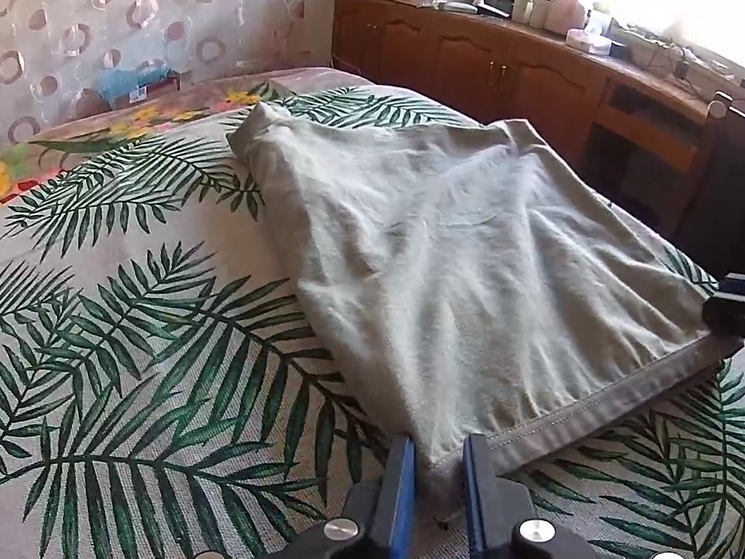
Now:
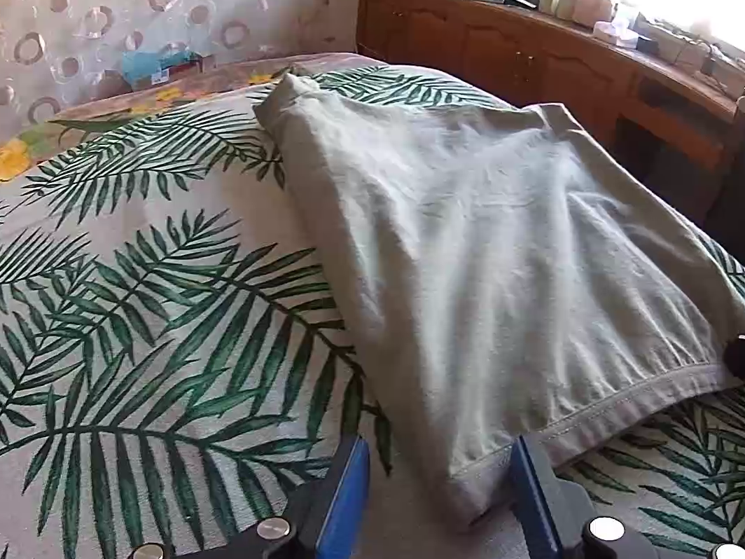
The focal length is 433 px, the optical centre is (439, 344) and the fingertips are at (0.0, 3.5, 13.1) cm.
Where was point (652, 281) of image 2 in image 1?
[613, 292]
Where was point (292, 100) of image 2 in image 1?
[265, 128]
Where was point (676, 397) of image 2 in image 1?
[635, 402]
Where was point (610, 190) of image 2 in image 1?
[572, 204]
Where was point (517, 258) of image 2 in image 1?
[480, 274]
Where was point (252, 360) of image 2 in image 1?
[231, 390]
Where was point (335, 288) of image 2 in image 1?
[307, 314]
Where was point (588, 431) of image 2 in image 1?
[552, 434]
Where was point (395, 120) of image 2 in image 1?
[365, 144]
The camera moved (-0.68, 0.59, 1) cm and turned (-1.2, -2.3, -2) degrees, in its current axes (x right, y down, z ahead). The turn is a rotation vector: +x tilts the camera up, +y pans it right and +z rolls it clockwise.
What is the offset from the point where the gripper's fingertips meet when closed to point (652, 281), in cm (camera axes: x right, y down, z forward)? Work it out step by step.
In image 1: (613, 292)
Lens distortion: too large to triangulate
Estimated depth ~ 18.6 cm
Right of the camera ~ 10.1 cm
Down from the camera ~ -3.0 cm
Offset = (right, down, depth) - fingertips = (10.1, -3.0, 18.6) - (0.0, 3.5, 13.1) = (10.1, -6.5, 5.5) cm
If I closed now, would that point be between the fingertips? no
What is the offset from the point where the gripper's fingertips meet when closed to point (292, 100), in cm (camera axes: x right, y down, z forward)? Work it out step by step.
In image 1: (265, 128)
Lens distortion: too large to triangulate
Estimated depth ~ 22.7 cm
Right of the camera ~ -9.1 cm
Down from the camera ~ -15.1 cm
Offset = (right, down, depth) - fingertips = (-9.1, -15.1, 22.7) - (0.0, 3.5, 13.1) = (-9.1, -18.6, 9.6) cm
If I closed now, would that point be between the fingertips? no
